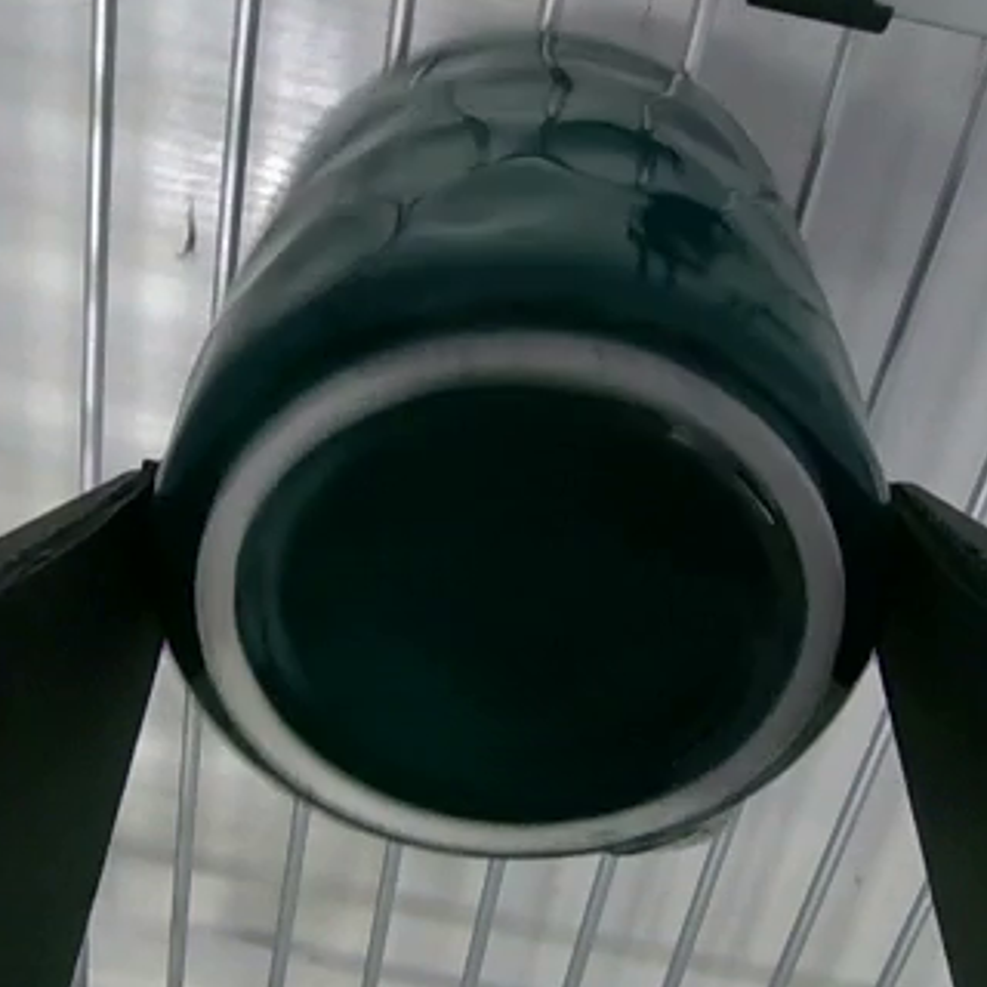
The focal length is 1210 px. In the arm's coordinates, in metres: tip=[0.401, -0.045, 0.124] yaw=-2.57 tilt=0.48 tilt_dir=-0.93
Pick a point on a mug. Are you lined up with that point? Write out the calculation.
Mug: pixel (522, 476)
Where the gripper would land: (521, 503)
Gap right in the image ≈ 0.003 m
Gap up in the image ≈ 0.018 m
Image right, in the arm's axes = (cos(yaw), sin(yaw)) = (cos(-2.57), sin(-2.57)) = (-0.841, -0.541)
Image up, in the arm's axes = (-sin(yaw), cos(yaw)) = (0.541, -0.841)
Move = gap right · image right + gap up · image up = 0.003 · (-0.841, -0.541) + 0.018 · (0.541, -0.841) = (0.007, -0.017) m
Target = tip + move = (0.401, -0.045) + (0.007, -0.017) = (0.408, -0.062) m
Length of the move = √(0.007² + (-0.017)²) = 0.018 m
Lined up (within 0.02 m)? 0.018 < 0.02, so yes
